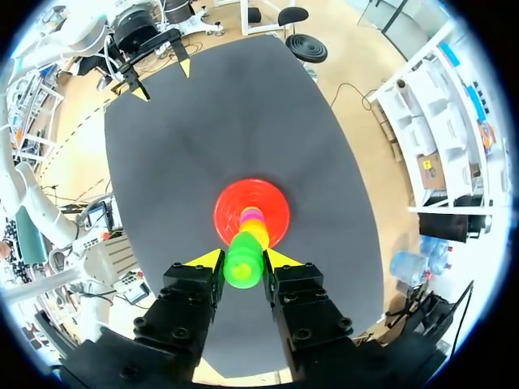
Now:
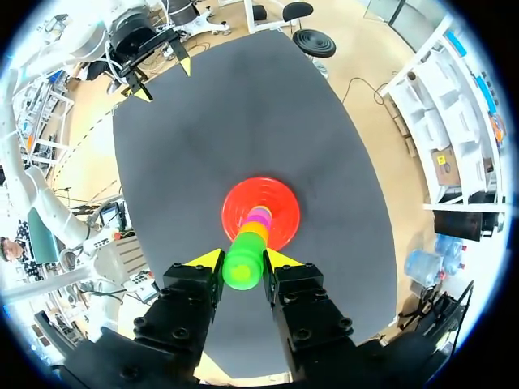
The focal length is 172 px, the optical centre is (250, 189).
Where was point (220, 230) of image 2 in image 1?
[213, 231]
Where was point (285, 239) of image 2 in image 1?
[275, 240]
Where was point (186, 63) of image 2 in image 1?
[186, 64]
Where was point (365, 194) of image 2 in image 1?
[352, 197]
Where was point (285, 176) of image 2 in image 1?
[275, 178]
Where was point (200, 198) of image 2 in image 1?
[193, 198]
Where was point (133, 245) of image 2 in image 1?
[122, 245]
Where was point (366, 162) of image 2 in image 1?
[354, 167]
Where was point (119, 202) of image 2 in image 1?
[106, 201]
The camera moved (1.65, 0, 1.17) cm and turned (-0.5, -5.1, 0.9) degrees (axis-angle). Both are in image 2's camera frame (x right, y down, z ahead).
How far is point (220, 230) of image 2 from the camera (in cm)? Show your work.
Match in image 1: (213, 231)
Lens distortion: small
Corrected for the turn = (213, 231) rotated by (0.5, 5.1, -0.9) degrees = (229, 229)
Shift in x = 229 - 220 = 9 px, too small to triangulate
Depth ~ 38.7 cm
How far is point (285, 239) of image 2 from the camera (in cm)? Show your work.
Match in image 1: (275, 240)
Lens distortion: small
Corrected for the turn = (275, 240) rotated by (0.5, 5.1, -0.9) degrees = (292, 239)
Shift in x = 292 - 285 = 7 px, too small to triangulate
Depth ~ 34.8 cm
